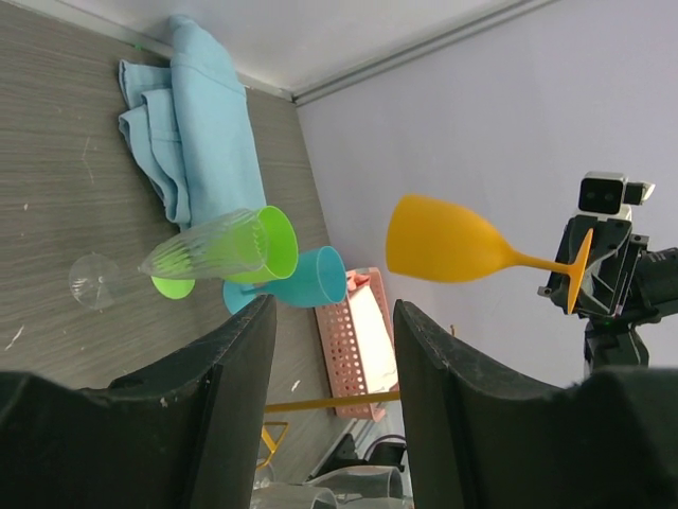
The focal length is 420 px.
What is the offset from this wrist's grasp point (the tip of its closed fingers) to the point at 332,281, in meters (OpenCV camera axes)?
(-0.009, 0.021, 0.461)

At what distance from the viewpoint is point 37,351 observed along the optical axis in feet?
1.239

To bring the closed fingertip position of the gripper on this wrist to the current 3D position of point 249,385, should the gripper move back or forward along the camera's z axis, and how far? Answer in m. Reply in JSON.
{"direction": "back", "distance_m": 0.046}

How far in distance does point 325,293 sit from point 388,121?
539 millimetres

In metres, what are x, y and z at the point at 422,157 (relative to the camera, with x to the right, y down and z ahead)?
(0.183, -0.218, 0.920)

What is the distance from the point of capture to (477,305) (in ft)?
3.021

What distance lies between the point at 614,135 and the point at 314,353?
70.6cm

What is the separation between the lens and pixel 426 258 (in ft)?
1.243

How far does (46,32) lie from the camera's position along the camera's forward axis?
447mm

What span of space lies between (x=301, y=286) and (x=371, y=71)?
59.0 centimetres

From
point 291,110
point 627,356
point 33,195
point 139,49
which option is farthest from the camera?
point 291,110

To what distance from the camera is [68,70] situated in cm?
46.1

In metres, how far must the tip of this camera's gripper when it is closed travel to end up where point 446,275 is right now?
0.245

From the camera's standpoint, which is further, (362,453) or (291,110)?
(291,110)

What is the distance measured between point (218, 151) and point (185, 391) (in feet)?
1.852

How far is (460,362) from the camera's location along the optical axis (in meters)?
0.087

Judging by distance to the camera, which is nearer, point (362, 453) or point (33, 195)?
point (33, 195)

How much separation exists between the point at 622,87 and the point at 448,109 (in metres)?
0.316

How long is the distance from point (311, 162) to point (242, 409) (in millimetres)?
938

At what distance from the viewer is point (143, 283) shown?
49.5 cm

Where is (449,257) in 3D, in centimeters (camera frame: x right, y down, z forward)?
(9.8, 0.1, 36.9)

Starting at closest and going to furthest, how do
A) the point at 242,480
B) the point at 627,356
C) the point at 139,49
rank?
the point at 242,480 → the point at 627,356 → the point at 139,49

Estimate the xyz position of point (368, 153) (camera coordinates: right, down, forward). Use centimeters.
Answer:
(6.6, -23.8, 96.6)

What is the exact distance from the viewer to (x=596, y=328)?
512mm

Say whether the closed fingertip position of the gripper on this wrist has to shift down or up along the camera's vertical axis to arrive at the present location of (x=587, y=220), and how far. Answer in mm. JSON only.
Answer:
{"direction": "up", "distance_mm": 55}

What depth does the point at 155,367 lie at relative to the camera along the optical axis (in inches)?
3.26

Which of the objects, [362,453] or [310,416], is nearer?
[310,416]
